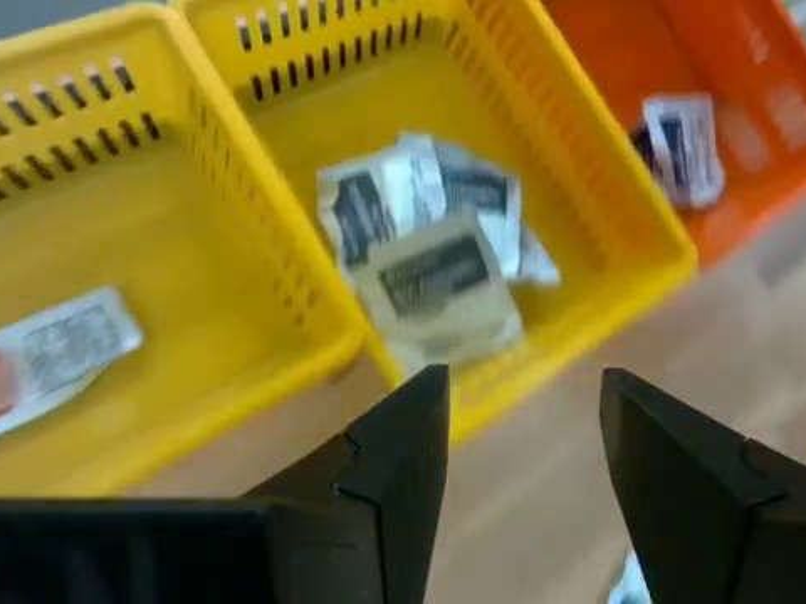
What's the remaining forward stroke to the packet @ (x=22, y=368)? About 5.4 centimeters, forward only.
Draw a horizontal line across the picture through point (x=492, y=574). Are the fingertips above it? Yes.
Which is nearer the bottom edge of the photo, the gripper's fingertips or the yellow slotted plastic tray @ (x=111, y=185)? The gripper's fingertips are closer to the bottom edge than the yellow slotted plastic tray @ (x=111, y=185).
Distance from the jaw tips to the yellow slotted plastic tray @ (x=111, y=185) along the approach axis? Something like 9.2 centimeters.
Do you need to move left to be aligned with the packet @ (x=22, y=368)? Yes.
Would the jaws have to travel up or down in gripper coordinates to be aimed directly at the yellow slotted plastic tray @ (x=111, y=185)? It's up.
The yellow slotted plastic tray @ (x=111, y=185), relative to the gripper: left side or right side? Left!
